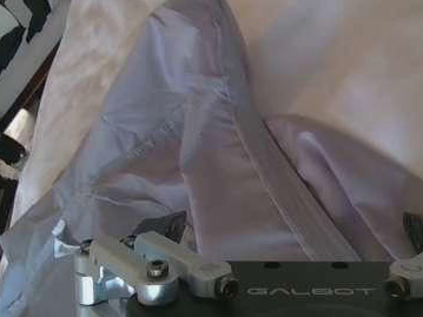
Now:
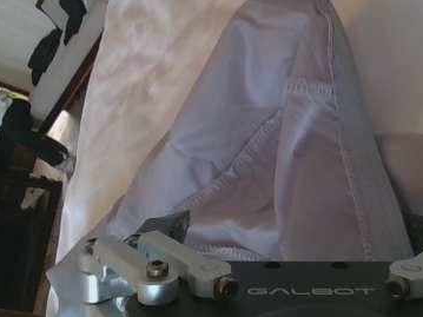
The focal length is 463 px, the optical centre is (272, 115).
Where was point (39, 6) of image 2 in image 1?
[2, 2]
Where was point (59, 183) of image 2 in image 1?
[14, 181]
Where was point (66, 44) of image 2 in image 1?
[28, 41]
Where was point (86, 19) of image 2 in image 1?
[50, 18]
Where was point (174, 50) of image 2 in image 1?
[124, 48]
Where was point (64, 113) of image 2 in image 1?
[22, 112]
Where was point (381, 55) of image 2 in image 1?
[273, 55]
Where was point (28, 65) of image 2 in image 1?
out of view
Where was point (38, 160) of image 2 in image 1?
out of view
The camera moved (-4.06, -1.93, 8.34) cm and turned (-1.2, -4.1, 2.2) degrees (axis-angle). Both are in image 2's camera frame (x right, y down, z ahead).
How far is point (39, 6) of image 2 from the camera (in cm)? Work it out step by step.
Match in image 1: (2, 2)
Lens distortion: small
With the camera's turn undone = (2, 2) rotated by (1.2, 4.1, -2.2) degrees = (39, 6)
Shift in x = 39 − 39 = 0 px, too small to triangulate
Depth by eye ≈ 352.1 cm
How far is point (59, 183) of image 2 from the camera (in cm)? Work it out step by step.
Match in image 1: (14, 181)
Lens distortion: small
With the camera's turn undone = (14, 181) rotated by (1.2, 4.1, -2.2) degrees = (59, 178)
Shift in y = 178 − 183 = -5 px, too small to triangulate
Depth by eye ≈ 348.1 cm
